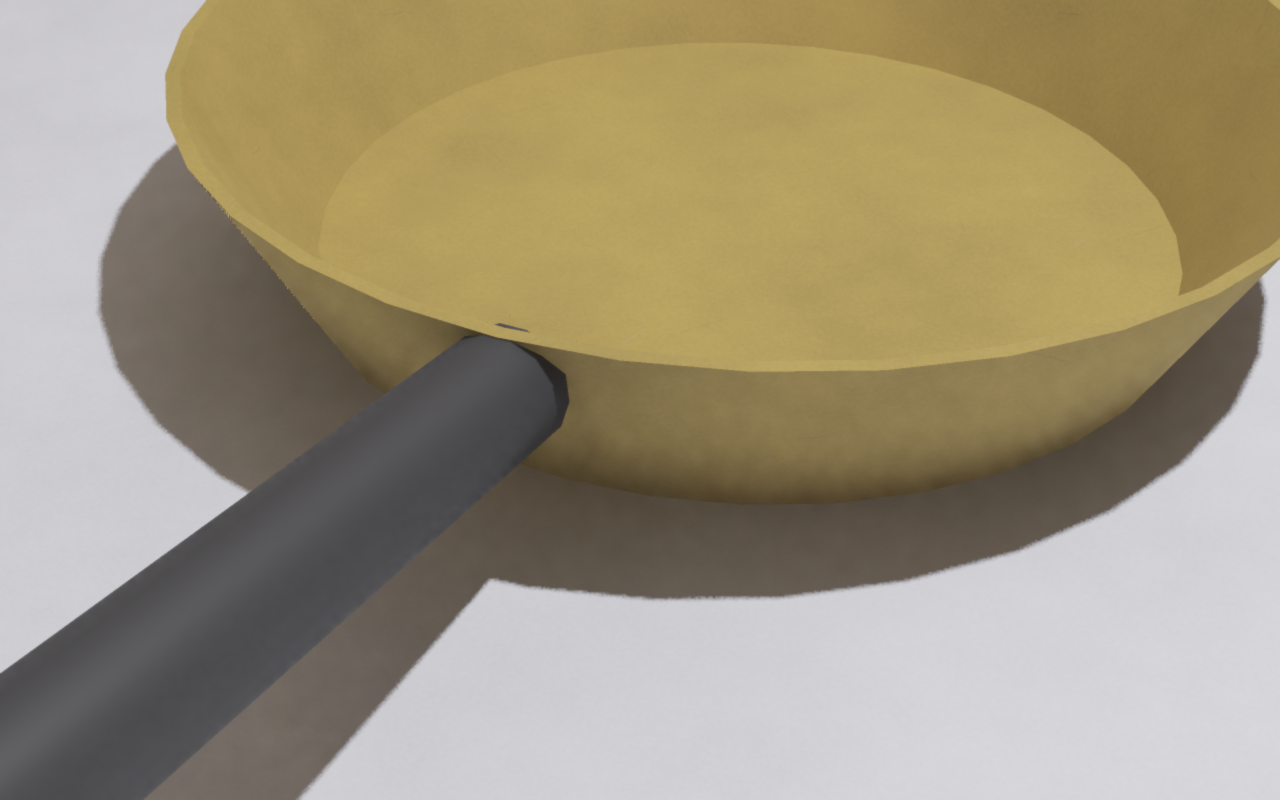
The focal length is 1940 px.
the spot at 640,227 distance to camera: 423mm
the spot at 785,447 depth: 328mm
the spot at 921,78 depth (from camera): 485mm
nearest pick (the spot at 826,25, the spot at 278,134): the spot at 278,134
